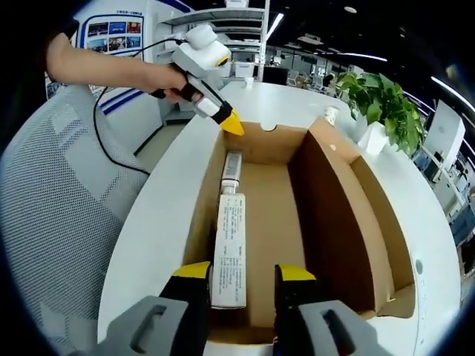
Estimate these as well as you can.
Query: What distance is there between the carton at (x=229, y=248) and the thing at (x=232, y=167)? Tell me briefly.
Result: Around 15.4 cm.
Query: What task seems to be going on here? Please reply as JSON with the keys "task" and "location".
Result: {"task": "picking up or placing a long white box with a gripper", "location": "brown cardboard box on a white table"}
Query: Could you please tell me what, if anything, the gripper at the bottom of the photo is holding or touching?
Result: The gripper's two yellow-tipped fingers are on either side of a long white box with printed text.
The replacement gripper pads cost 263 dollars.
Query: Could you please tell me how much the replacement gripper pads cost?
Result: The replacement gripper pads cost 263 dollars.
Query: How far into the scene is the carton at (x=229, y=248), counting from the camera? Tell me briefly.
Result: Looks like 13.1 cm.
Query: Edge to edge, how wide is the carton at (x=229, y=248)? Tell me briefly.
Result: About 2.6 cm.
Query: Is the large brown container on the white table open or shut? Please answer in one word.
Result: Open
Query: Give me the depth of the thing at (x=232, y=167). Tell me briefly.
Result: About 25.6 cm from the camera.
